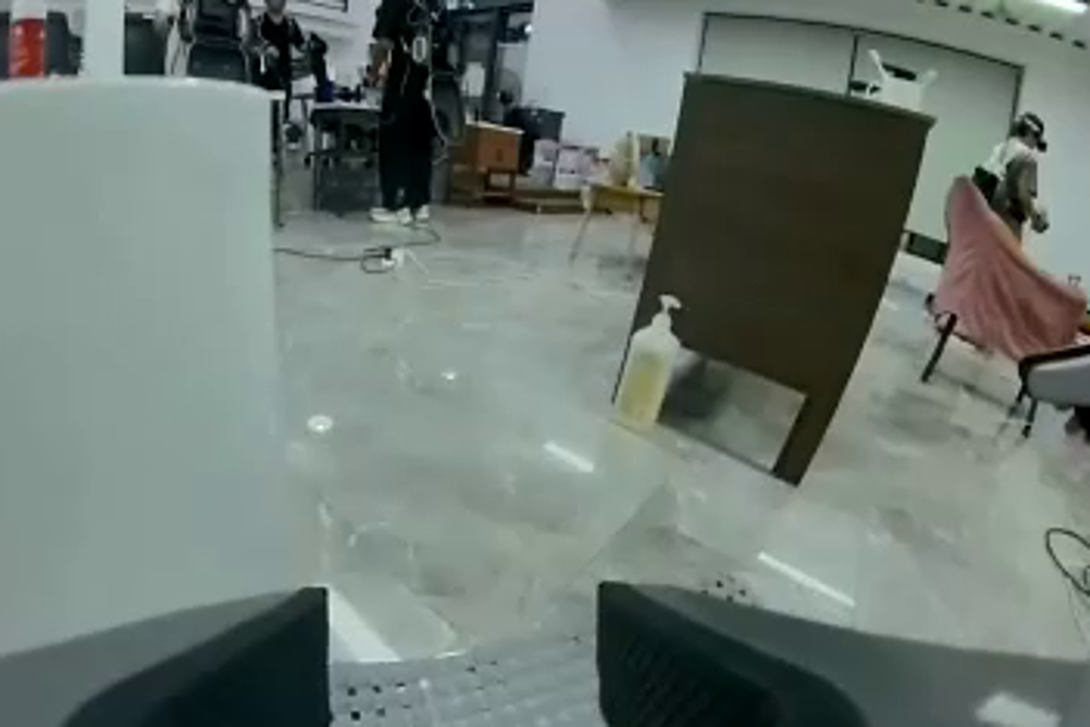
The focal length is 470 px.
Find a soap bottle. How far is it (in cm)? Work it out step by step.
Pixel: (653, 349)
Opposite edges: (628, 427), (671, 297)
Apparent span = √((671 - 628)² + (427 - 297)²) = 137 px
Actual span ≈ 30.1 cm
Depth = focal length × actual span / apparent span = 470 × 30.1 / 137 = 103.3 cm
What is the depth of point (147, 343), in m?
0.220
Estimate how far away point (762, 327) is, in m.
0.857
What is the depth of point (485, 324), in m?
1.536
